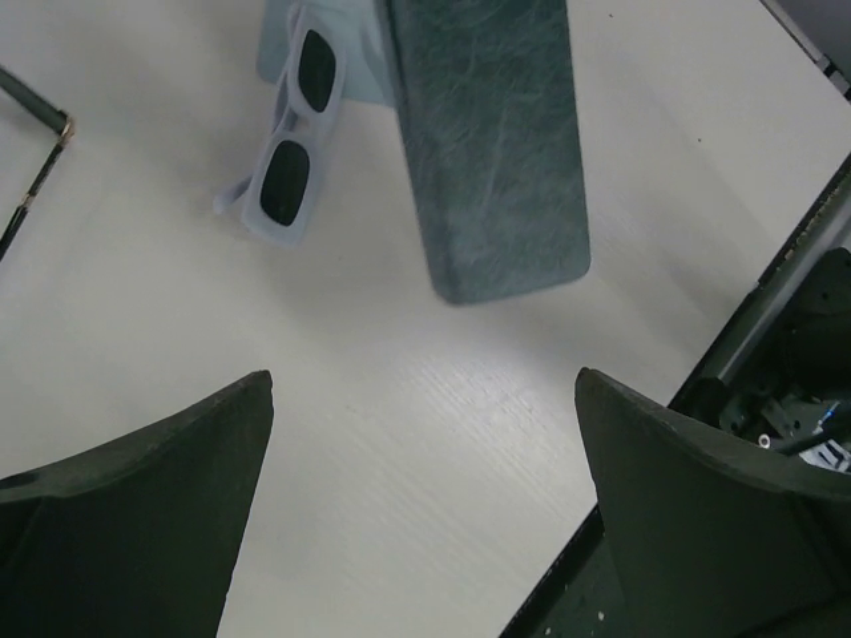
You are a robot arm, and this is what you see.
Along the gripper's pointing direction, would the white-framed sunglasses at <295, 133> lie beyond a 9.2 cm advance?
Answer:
yes
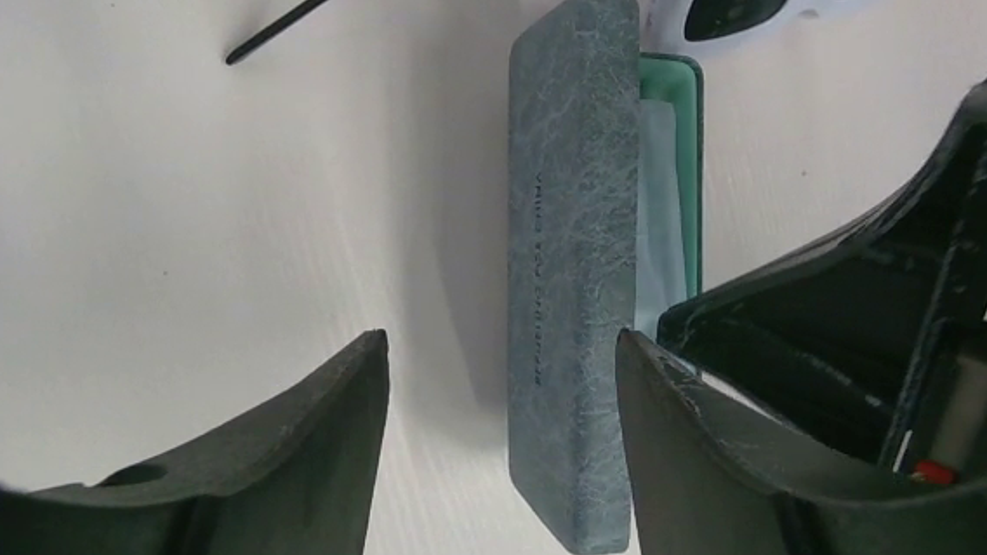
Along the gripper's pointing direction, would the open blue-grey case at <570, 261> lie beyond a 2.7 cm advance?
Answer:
yes
